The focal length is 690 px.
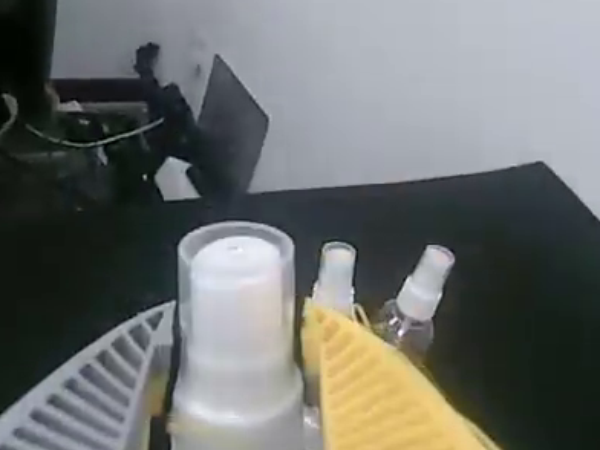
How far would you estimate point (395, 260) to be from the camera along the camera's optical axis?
2.070 ft

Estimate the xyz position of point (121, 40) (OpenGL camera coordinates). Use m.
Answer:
(-0.457, 0.473, -1.745)

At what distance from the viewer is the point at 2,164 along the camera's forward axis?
1.552m

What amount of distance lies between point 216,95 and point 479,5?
0.774 metres

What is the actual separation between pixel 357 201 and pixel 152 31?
47.86 inches

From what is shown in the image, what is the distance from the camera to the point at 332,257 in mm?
411

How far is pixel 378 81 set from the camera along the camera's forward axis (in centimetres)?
105.6

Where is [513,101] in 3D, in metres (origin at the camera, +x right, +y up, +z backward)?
(0.261, 0.151, -0.857)

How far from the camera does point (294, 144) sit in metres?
1.287

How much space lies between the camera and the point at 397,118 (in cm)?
103.8

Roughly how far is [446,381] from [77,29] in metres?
1.481

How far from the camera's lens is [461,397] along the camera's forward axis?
534mm

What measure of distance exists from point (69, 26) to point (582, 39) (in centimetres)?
132.5

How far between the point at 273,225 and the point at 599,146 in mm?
396

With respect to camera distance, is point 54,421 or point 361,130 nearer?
point 54,421

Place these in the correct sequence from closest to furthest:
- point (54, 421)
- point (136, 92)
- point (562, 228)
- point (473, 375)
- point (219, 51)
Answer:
point (54, 421)
point (473, 375)
point (562, 228)
point (219, 51)
point (136, 92)

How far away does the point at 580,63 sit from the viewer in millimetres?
771

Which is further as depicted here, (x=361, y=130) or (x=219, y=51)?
(x=219, y=51)

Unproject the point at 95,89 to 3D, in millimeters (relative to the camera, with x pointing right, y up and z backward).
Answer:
(-540, 357, -1800)

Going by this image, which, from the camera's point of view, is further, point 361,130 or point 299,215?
point 361,130

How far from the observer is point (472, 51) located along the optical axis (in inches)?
35.29

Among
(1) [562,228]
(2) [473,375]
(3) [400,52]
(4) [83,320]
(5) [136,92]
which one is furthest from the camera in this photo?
(5) [136,92]

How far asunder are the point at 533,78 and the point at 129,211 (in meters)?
0.516
